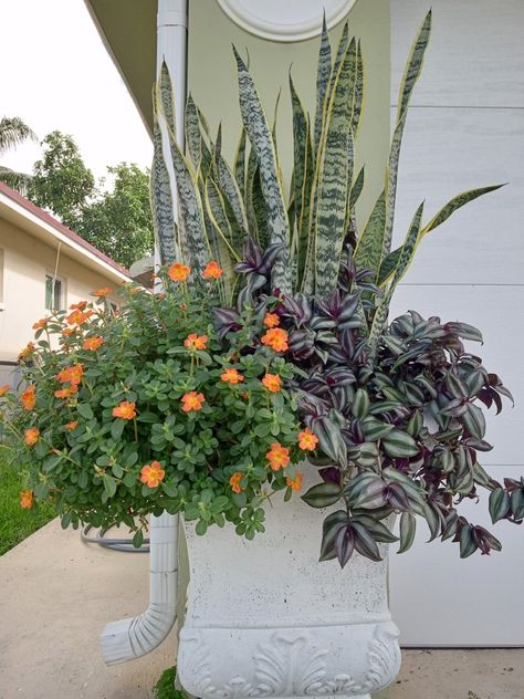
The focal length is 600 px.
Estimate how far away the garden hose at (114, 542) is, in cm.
342.4
